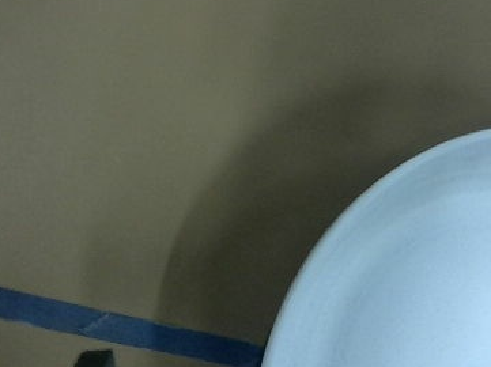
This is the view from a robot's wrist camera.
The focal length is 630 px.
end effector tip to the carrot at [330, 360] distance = not in view
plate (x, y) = [483, 309]
